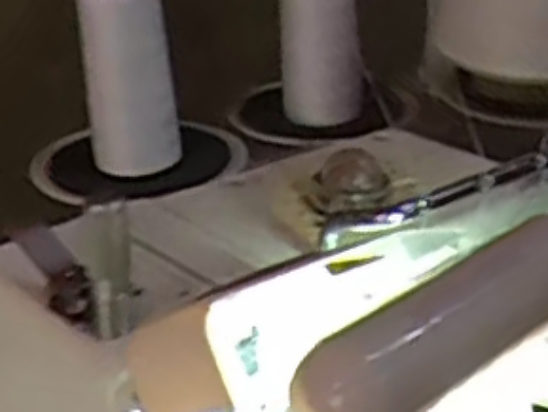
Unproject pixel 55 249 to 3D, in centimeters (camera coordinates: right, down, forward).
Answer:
(-6.0, 1.2, 29.2)

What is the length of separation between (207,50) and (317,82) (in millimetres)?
184

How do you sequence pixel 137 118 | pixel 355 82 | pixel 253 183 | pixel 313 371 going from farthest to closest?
pixel 355 82, pixel 137 118, pixel 253 183, pixel 313 371

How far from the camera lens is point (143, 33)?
580 mm

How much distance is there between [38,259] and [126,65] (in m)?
0.307

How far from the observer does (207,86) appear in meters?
0.871

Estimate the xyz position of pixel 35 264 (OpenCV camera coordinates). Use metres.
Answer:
(-0.065, 0.016, 0.291)

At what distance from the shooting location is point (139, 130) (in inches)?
23.63

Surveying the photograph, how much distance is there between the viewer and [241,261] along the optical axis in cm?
31.1

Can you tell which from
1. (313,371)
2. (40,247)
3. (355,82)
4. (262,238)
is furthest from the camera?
(355,82)

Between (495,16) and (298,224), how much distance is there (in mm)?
450

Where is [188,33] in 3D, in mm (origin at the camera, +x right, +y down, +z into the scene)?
(-68, -138, 846)

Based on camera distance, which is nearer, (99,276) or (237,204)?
(99,276)

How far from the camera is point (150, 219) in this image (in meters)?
0.334

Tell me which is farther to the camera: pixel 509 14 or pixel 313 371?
pixel 509 14

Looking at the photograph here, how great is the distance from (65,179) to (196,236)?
29.7cm

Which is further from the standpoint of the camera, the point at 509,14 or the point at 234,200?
the point at 509,14

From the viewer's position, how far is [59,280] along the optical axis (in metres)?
0.285

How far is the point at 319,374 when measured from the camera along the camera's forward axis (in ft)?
0.630

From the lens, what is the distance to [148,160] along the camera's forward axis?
1.982ft

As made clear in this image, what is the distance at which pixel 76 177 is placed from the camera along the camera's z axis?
609 millimetres

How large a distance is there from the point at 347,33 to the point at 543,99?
0.468 feet

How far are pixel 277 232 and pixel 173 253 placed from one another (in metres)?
0.036
